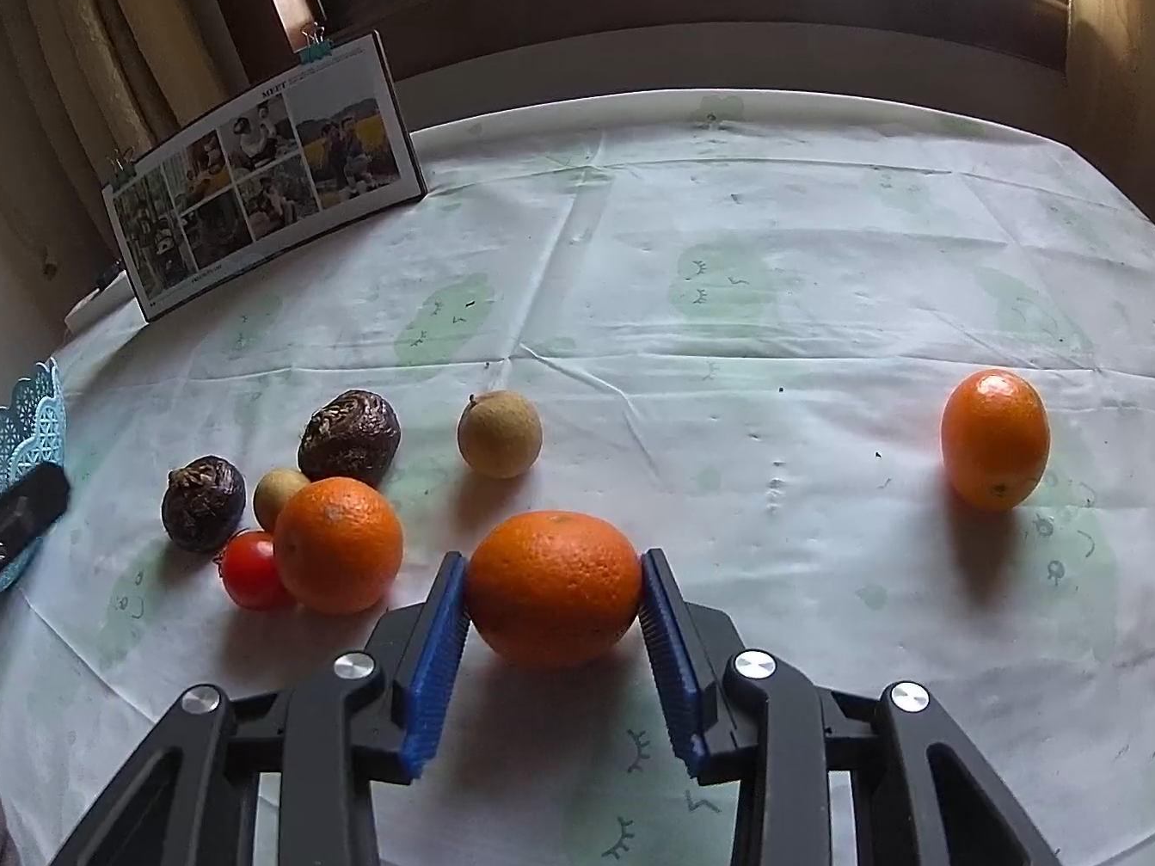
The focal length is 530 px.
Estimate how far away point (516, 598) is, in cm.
10.4
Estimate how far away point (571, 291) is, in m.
0.23
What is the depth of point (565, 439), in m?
0.17
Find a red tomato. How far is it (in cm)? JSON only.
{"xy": [250, 578], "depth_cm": 13.9}
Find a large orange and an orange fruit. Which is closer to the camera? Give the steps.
Large orange: pixel (336, 539), depth: about 12.7 cm
Orange fruit: pixel (551, 586), depth: about 10.3 cm
Depths: 10.3 < 12.7
Closer to the camera: orange fruit
